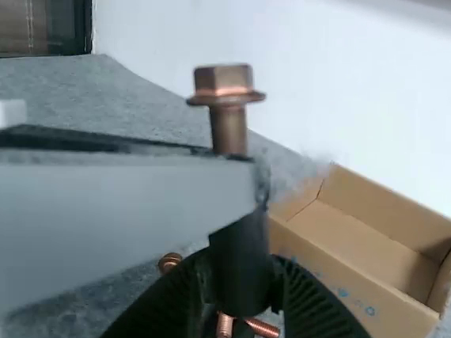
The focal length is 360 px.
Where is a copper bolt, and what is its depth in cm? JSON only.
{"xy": [263, 328], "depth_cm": 24.7}
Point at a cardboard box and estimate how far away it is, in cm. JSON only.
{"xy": [380, 249], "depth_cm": 36.1}
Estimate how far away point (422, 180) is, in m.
0.448
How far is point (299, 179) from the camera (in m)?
0.460
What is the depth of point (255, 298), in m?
0.117
